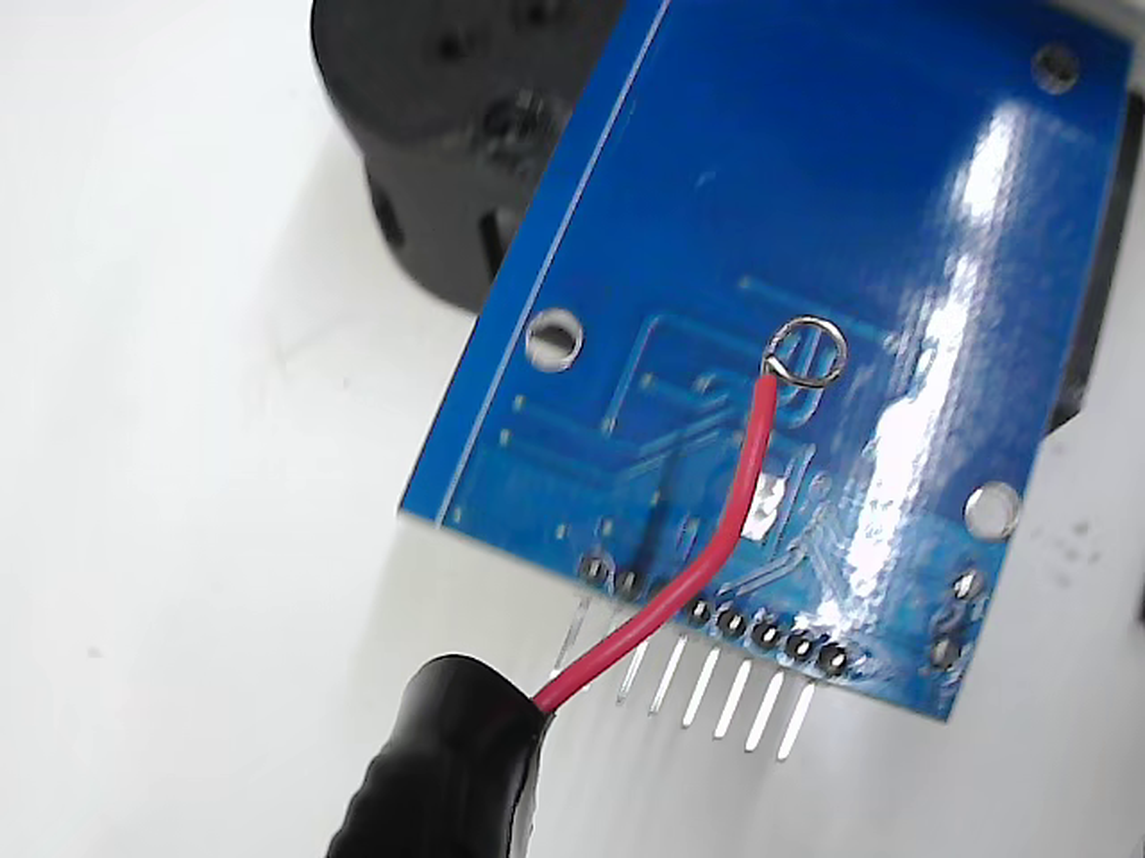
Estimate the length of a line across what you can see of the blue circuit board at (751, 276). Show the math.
Physical size ≈ 8.5 cm
Edge pixels: (535, 198), (1056, 387)
Apparent size = √((1056 - 535)² + (387 - 198)²) = 554 px
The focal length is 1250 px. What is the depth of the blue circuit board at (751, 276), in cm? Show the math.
Depth = focal length · physical size / apparent size = 1250 · 8.5 / 554 = 19.2 cm
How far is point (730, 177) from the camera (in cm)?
18.5
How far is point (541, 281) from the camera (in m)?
0.180
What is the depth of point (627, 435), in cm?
17.5
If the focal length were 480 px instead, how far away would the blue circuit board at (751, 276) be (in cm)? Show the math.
Depth = focal length · physical size / apparent size = 480 · 8.5 / 554 = 7.4 cm
